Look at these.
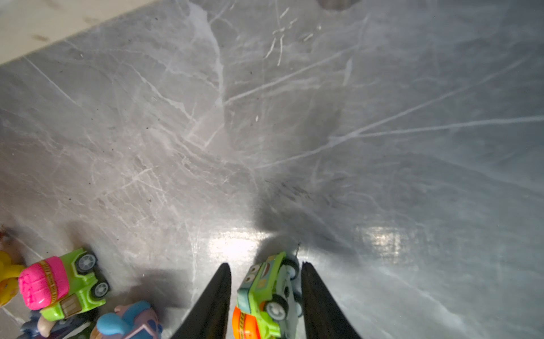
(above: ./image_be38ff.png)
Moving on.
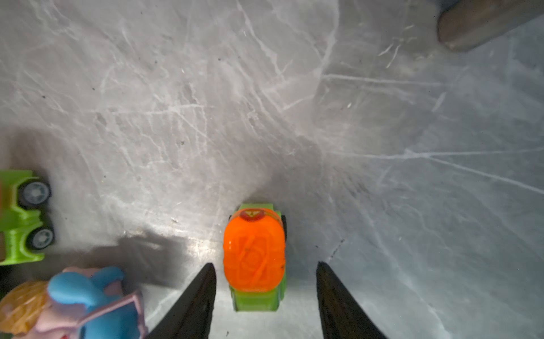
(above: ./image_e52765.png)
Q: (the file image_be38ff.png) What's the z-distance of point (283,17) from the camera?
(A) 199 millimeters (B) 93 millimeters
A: B
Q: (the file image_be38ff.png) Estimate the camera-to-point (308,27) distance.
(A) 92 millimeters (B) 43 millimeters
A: A
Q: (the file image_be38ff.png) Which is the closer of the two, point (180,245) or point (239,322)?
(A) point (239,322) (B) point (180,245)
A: A
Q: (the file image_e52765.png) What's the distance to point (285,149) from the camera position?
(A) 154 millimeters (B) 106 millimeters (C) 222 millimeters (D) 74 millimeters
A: B
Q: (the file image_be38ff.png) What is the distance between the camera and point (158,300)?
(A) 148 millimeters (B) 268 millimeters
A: A
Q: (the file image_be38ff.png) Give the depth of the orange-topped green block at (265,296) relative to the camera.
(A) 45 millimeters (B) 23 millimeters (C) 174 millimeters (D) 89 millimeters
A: D
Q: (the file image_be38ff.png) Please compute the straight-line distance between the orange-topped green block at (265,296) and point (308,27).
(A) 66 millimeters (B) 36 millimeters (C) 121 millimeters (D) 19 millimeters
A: C
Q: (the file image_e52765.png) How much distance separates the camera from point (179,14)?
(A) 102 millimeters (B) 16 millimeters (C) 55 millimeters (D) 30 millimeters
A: A
